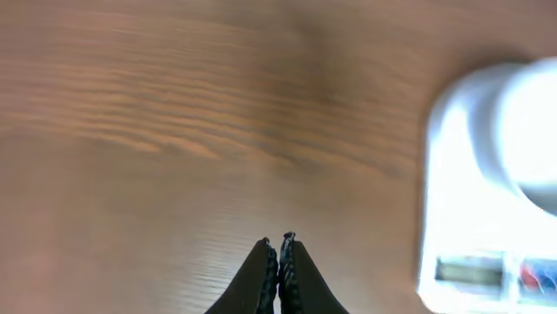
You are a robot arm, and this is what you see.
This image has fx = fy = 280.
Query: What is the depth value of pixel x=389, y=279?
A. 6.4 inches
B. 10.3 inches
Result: B
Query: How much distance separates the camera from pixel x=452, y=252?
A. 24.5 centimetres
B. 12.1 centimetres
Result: A
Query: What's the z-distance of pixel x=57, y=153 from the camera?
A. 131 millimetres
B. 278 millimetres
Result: B
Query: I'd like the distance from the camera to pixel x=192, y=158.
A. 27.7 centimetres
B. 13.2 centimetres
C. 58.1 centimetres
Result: A
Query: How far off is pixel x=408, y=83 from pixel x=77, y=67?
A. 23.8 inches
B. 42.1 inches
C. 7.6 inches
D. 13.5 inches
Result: D
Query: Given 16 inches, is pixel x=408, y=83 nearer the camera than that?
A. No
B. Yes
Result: B
